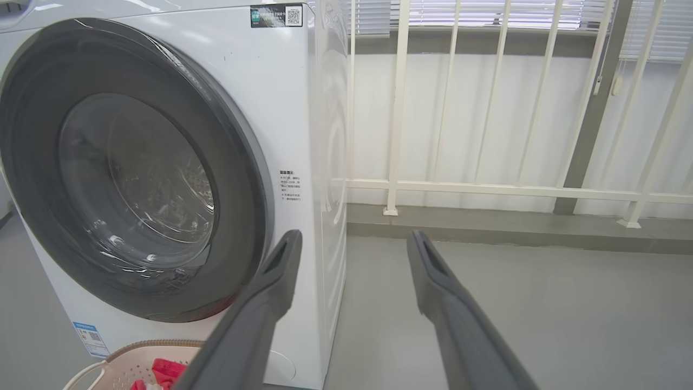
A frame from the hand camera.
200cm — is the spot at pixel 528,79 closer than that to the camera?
yes
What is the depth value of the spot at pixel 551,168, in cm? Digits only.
137.1
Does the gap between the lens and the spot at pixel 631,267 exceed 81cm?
yes
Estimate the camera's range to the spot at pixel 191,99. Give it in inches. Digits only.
13.5
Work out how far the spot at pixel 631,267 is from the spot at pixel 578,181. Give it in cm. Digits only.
48.1
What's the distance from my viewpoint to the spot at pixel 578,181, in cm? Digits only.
135.3
